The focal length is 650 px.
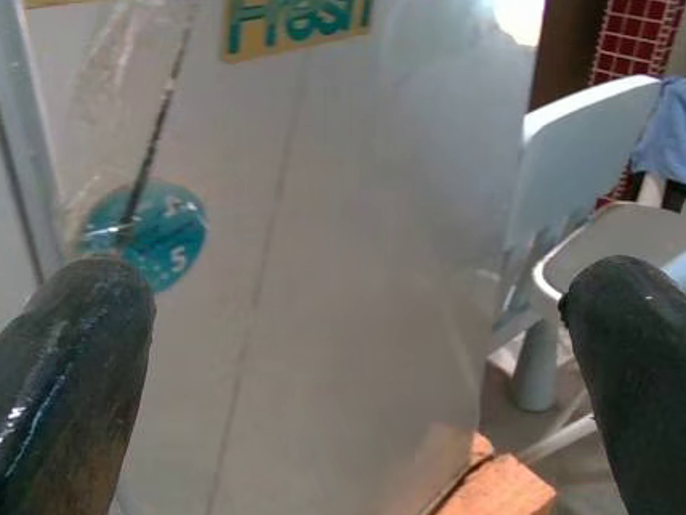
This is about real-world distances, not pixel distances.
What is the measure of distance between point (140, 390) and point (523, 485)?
0.866 meters

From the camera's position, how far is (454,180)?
0.572 metres

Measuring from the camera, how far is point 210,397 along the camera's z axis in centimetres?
43.0

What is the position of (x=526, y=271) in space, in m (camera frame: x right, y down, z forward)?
(0.272, 0.021, 0.979)

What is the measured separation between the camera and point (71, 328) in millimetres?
73

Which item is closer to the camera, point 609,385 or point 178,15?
point 609,385

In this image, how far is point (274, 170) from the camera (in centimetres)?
39.3

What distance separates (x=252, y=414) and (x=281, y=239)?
0.451ft

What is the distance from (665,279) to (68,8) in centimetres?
26.6

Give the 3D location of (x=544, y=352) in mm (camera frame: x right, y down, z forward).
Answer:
(362, 171, 1190)

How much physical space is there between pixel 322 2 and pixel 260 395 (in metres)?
0.268

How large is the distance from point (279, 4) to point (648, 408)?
0.317 meters

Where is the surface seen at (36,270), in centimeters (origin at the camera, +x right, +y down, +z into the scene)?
(-16.9, 0.7, 35.0)

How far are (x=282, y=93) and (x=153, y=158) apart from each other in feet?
0.294

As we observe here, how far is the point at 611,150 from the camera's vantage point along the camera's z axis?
967 mm

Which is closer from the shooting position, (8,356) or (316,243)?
(8,356)

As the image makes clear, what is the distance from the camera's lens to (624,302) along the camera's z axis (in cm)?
9.1

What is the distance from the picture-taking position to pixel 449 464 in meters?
0.813

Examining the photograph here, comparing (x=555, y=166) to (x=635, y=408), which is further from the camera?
(x=555, y=166)

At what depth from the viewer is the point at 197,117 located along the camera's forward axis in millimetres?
338

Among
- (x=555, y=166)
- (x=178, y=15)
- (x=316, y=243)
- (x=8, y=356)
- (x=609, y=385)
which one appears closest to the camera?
(x=8, y=356)

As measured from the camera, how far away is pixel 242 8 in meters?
0.332

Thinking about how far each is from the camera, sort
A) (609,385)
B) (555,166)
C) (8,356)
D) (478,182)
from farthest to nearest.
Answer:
(555,166) → (478,182) → (609,385) → (8,356)
